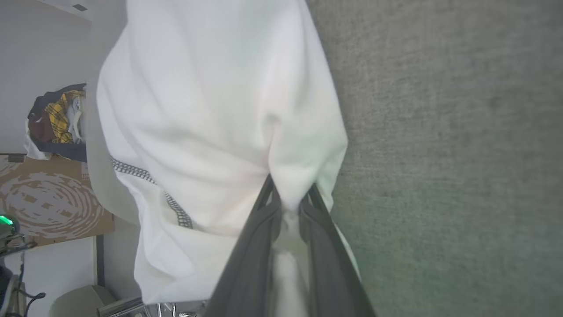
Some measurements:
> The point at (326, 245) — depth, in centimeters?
The depth is 6.3 centimeters.
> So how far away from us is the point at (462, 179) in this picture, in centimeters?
Looks like 7.0 centimeters.
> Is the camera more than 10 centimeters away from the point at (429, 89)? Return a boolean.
false
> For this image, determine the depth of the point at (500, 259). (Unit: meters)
0.066 meters.
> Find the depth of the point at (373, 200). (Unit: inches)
Looks like 3.5 inches.
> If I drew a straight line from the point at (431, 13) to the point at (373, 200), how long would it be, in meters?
They're about 0.069 meters apart.
